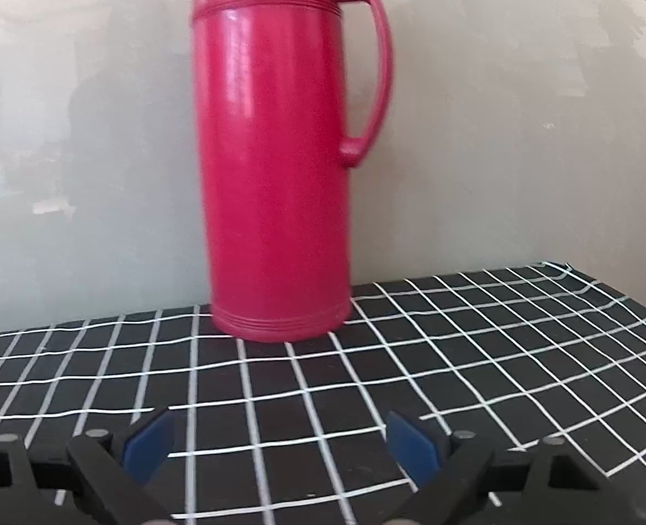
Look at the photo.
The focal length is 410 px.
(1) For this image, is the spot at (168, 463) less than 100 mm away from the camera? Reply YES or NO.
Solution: NO
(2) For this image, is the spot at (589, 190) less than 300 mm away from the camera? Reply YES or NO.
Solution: NO
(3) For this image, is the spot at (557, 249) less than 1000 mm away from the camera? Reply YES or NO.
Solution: YES
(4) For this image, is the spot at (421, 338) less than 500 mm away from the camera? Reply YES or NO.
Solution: YES
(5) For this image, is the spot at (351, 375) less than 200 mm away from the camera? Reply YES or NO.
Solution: NO
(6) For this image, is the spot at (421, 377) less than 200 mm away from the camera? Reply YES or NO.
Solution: NO
